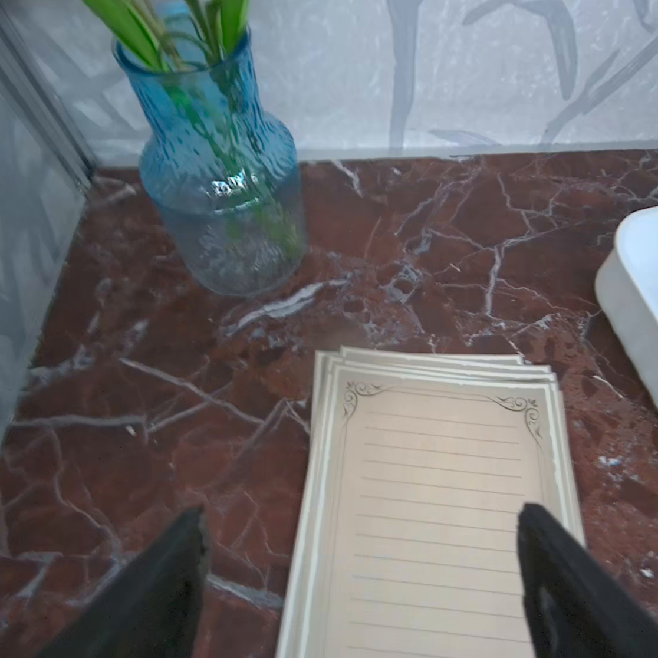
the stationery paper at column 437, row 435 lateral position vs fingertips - 6.1 cm right
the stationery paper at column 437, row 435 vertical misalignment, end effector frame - 14.8 cm down
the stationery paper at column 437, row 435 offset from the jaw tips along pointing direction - 18.0 cm
